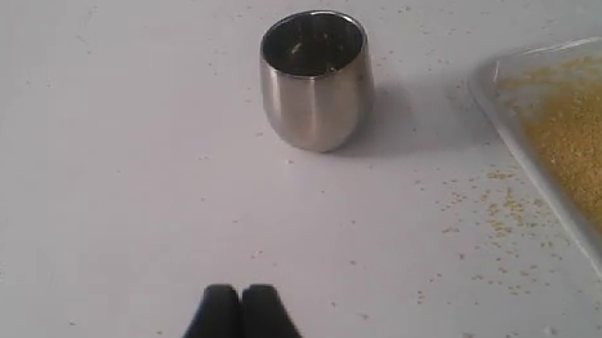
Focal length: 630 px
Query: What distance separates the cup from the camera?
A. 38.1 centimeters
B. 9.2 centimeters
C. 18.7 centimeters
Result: A. 38.1 centimeters
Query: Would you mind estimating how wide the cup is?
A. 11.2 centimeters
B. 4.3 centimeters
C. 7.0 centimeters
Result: C. 7.0 centimeters
